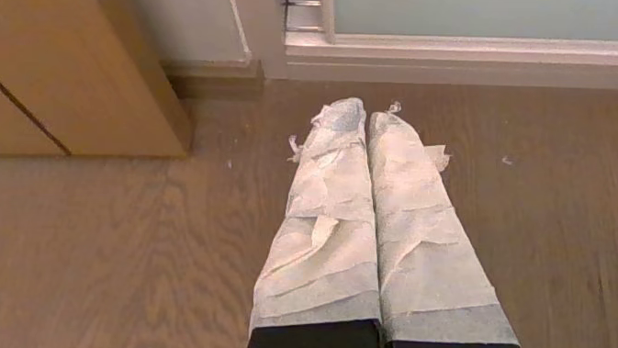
Q1. Report the depth value at the surface at column 104, row 250.
A1. Its depth is about 76.7 centimetres.

Q2. Depth to the surface at column 73, row 341, please.
A2. Depth: 72.7 centimetres.

Q3. depth of the surface at column 376, row 83
A3. Roughly 83.6 centimetres.

